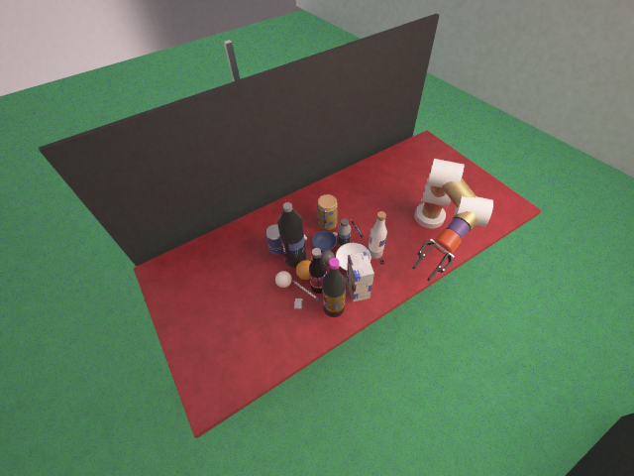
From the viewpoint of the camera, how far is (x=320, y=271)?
1.172m

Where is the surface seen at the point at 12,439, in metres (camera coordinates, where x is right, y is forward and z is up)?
(-1.616, 1.826, -1.069)

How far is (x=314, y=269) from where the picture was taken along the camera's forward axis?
1167 millimetres

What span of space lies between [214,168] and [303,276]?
573mm

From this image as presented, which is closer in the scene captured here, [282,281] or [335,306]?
[335,306]

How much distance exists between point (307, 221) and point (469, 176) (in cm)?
80.8

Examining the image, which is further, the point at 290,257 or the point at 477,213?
the point at 290,257

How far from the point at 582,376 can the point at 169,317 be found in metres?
2.177

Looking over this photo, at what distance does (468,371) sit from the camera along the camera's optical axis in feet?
6.415

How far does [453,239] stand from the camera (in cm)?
113.4

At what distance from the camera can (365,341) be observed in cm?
208.0

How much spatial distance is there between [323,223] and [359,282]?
14.44 inches

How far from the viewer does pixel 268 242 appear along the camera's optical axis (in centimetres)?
134.9

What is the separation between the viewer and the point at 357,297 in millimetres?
1237

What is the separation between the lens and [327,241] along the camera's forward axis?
1428 millimetres

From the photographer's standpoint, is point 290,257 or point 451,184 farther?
point 290,257

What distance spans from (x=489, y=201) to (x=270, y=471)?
160.4cm

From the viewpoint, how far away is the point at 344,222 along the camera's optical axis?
1.318m

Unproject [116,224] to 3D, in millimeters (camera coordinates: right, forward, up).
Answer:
(-772, 1325, 51)

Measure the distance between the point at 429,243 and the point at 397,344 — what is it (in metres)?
1.099

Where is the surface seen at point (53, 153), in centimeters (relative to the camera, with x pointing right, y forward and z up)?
(-79.7, 104.3, 25.7)
